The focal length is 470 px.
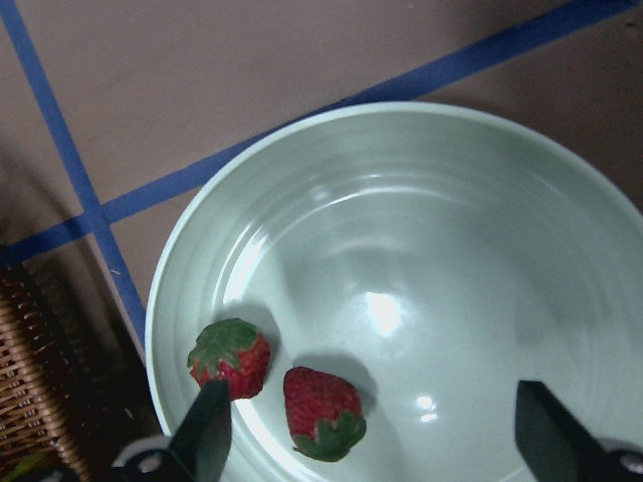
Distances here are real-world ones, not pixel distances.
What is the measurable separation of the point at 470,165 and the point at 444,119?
0.020 meters

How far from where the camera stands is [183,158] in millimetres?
201

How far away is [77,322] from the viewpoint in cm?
22.9

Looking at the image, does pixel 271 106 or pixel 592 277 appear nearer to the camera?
pixel 592 277

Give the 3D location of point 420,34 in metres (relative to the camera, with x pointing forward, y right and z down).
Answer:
(0.171, 0.035, -0.076)

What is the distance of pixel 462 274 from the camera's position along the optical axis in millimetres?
180

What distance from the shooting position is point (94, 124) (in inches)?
8.10

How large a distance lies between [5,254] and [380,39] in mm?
190

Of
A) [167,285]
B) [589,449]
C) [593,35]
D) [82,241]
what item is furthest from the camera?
[82,241]

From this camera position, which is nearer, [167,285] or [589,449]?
[589,449]

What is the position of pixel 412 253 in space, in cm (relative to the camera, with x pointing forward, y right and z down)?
(18.2, 3.4, 0.4)

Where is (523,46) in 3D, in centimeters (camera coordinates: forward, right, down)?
(16.4, 7.1, -6.9)

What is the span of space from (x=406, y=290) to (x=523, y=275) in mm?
44

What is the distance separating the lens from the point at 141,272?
21.6 cm

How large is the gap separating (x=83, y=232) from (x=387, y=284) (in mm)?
143

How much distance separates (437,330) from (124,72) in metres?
0.170

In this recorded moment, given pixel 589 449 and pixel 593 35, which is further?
pixel 593 35

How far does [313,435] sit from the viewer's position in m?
0.177

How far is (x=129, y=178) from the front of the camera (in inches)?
8.18

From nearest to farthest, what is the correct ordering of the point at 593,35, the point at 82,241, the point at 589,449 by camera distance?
the point at 589,449, the point at 593,35, the point at 82,241

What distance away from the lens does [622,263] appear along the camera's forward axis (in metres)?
0.158

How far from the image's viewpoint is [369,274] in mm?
188

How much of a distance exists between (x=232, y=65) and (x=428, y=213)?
9.8 centimetres
